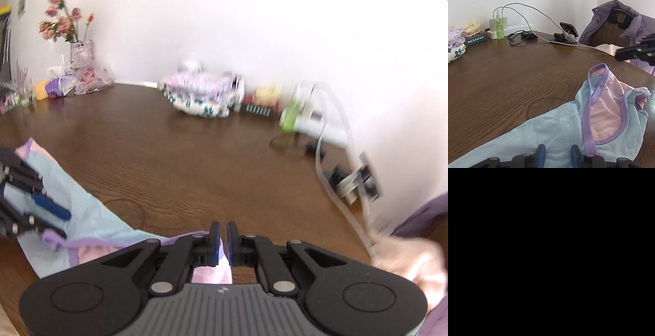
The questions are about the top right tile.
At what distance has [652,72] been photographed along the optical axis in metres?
0.673

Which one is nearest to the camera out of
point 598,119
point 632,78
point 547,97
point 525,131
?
point 525,131

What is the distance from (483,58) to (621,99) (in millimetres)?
365

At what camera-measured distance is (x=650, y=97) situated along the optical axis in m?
0.275

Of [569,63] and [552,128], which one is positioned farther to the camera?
[569,63]

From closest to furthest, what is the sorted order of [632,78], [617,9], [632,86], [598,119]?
[598,119], [632,86], [632,78], [617,9]

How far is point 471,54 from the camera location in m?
0.430

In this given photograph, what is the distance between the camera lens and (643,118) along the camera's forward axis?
0.658 feet

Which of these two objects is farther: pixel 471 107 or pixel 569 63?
pixel 569 63

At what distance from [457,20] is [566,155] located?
26.60 inches

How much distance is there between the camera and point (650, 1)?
830 mm

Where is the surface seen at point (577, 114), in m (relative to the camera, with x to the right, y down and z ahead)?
(0.034, 0.041, 0.193)

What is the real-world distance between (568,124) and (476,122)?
0.131 m

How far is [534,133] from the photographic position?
0.563 ft

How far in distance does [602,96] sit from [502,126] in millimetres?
167

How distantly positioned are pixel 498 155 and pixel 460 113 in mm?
120

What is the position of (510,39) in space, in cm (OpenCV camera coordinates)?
(-16.0, -18.3, 56.2)

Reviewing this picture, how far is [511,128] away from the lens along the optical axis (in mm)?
189

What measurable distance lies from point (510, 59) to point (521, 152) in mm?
289

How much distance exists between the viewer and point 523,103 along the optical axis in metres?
0.233

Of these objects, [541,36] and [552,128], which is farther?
[541,36]

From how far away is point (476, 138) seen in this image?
0.559 feet

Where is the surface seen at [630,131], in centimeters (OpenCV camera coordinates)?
(11.1, 6.2, 18.1)
